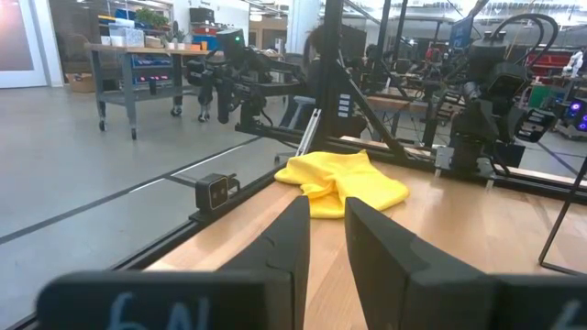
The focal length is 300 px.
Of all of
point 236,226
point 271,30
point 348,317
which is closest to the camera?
point 348,317

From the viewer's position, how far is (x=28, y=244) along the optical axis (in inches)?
65.84

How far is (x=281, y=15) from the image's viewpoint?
458.2 cm

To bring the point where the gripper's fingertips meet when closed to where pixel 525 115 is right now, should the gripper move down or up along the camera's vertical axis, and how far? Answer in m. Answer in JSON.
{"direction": "up", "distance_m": 0.105}

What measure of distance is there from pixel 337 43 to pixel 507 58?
0.36 metres

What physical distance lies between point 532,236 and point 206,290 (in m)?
0.59

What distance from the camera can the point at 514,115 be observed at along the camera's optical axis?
49.8cm

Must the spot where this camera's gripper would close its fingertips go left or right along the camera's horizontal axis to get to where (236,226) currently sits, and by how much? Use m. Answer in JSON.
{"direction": "left", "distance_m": 0.093}

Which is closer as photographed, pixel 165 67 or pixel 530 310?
pixel 530 310

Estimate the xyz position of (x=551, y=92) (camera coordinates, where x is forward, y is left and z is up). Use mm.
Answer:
(4775, -4227, 1179)

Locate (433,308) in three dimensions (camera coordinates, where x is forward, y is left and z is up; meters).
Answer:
(0.052, -0.025, -0.026)

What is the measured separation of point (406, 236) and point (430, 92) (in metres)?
2.26

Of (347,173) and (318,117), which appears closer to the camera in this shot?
(347,173)

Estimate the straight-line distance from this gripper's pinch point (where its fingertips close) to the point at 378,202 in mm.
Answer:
433

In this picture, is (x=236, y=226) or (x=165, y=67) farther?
(x=165, y=67)

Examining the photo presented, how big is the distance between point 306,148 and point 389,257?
67.9 cm

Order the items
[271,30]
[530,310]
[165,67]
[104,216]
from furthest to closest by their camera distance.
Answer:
1. [271,30]
2. [165,67]
3. [104,216]
4. [530,310]

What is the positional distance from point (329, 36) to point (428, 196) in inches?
17.56

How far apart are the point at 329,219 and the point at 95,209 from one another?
2.17 metres

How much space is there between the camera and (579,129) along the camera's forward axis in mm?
4498

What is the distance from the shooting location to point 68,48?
4.67 metres

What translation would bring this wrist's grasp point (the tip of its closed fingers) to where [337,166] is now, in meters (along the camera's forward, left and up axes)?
(0.524, -0.083, 0.014)

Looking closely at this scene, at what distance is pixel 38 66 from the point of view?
4.56 meters

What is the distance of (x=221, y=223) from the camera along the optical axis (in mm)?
433

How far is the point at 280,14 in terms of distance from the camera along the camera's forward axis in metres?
4.58

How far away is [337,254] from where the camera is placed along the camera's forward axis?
385mm

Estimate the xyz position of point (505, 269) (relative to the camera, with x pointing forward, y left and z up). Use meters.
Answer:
(0.385, -0.280, -0.138)
